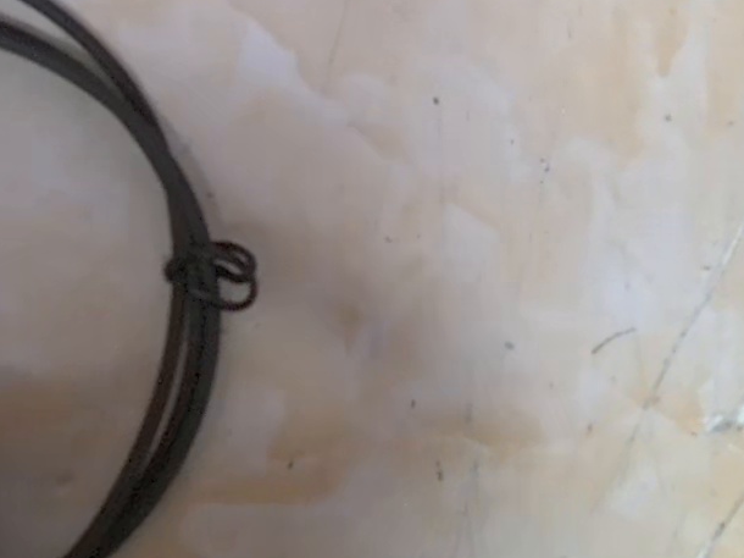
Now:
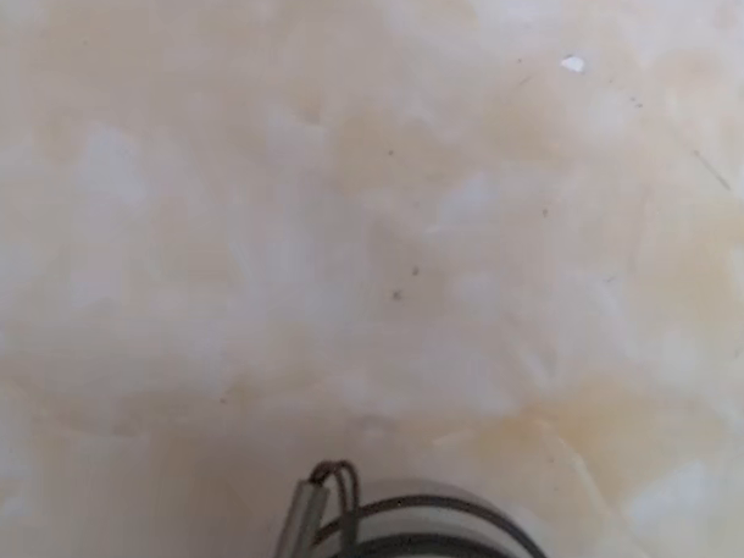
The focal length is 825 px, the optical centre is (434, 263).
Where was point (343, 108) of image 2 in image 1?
out of view
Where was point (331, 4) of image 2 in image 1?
out of view
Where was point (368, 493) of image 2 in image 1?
out of view
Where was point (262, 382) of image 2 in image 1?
out of view
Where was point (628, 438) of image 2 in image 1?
out of view
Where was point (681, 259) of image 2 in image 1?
out of view
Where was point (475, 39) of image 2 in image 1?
out of view
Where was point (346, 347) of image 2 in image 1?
out of view
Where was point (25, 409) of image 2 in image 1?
out of view
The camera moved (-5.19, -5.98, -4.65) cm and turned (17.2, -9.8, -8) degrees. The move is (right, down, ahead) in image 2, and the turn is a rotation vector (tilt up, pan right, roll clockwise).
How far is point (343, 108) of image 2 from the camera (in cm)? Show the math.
Same point in image 1: out of view, so can't triangulate
Depth ~ 20.4 cm
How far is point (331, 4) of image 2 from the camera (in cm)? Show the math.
Same point in image 1: out of view, so can't triangulate
Depth ~ 21.3 cm
